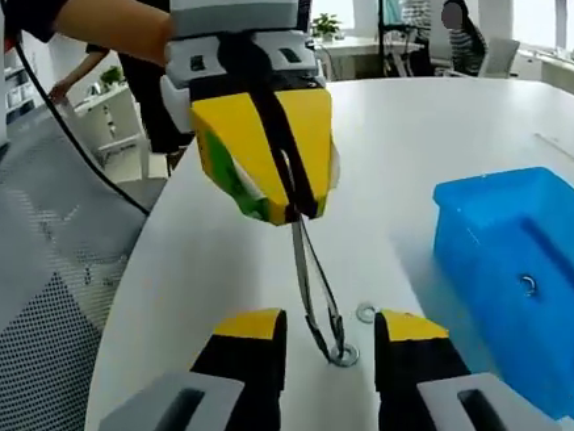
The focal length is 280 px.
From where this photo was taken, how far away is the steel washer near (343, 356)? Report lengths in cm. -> 14.0 cm
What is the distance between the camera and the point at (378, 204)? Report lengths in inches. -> 9.6 in
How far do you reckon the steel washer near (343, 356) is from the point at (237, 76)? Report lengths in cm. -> 14.9 cm
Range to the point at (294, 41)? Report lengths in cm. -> 13.2 cm
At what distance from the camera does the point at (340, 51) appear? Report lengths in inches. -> 72.9 in
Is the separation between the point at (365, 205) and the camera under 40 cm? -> yes
